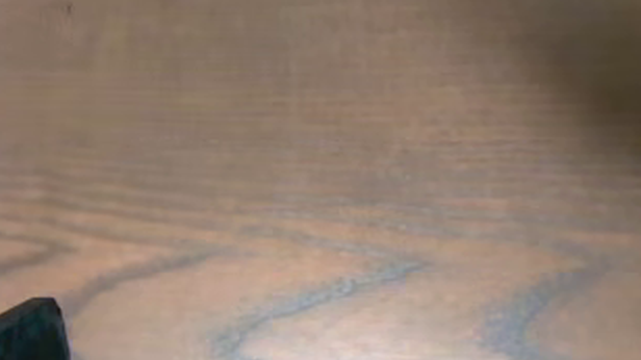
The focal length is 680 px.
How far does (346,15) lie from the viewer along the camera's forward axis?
367mm

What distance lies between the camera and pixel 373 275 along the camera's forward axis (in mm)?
338

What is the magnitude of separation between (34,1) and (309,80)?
0.19m

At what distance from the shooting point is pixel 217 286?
36.0cm

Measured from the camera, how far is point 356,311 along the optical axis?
1.108 feet

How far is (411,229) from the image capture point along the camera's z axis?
337 mm

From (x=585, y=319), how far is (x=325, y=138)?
15.6cm

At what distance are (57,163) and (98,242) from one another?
0.06 meters

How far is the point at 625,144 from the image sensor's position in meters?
0.31

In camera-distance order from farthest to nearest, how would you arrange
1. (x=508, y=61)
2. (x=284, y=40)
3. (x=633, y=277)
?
1. (x=284, y=40)
2. (x=508, y=61)
3. (x=633, y=277)

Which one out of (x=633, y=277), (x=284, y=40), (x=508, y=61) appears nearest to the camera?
(x=633, y=277)

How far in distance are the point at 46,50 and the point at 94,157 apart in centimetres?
7.7

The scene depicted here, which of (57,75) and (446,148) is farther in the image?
(57,75)

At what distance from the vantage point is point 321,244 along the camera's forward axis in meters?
0.35

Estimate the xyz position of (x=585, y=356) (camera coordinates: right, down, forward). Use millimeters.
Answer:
(121, 81, 305)

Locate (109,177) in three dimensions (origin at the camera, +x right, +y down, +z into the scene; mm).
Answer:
(-115, -2, 390)

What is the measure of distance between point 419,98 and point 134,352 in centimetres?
19.5

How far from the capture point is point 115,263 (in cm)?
37.9

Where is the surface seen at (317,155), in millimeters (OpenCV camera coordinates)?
(-1, -14, 358)

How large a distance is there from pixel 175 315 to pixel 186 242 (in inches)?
1.45

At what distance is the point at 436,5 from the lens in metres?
0.35

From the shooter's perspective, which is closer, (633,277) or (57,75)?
(633,277)

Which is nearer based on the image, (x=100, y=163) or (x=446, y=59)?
(x=446, y=59)
